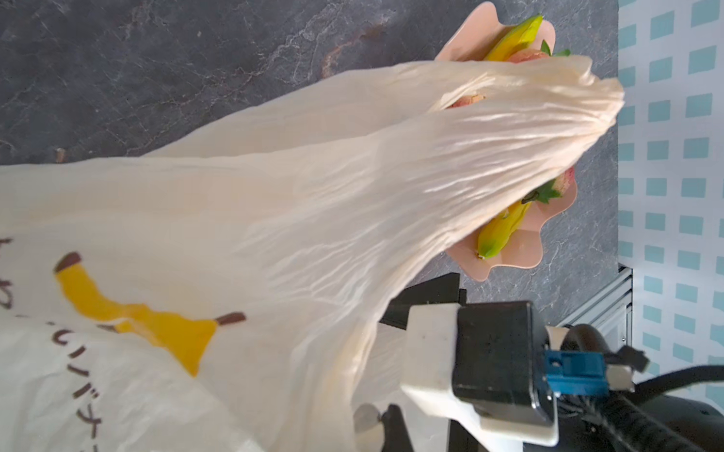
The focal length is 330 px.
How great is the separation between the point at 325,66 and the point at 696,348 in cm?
78.7

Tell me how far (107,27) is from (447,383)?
0.29m

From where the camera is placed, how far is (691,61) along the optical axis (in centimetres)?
50.0

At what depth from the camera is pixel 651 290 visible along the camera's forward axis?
2.005 feet

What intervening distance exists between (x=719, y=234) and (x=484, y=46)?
20.76 inches

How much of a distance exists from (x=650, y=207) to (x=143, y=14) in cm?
77.2

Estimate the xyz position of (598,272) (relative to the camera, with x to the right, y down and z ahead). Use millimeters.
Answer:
(433, 81, 577)

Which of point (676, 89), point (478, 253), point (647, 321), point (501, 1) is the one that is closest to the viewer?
point (478, 253)

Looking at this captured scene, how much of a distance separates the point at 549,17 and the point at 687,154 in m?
0.34

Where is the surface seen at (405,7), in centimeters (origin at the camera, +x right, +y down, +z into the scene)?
(4.4, -20.4, 33.5)

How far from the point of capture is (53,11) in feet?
0.71

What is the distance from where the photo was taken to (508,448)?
136 millimetres

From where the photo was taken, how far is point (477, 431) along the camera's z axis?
0.395 feet

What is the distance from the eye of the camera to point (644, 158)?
0.57 meters

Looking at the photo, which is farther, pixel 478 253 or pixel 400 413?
pixel 478 253

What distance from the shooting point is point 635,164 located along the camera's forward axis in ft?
1.93

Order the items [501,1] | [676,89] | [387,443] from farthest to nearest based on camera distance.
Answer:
[676,89] > [501,1] > [387,443]

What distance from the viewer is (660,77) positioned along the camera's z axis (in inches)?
20.99

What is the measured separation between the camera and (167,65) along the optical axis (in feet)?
0.81

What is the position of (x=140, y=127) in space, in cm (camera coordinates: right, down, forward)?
(-15.7, -6.5, 24.2)

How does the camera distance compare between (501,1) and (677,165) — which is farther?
(677,165)

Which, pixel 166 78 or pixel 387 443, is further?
pixel 166 78

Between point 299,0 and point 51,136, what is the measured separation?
20.5 centimetres
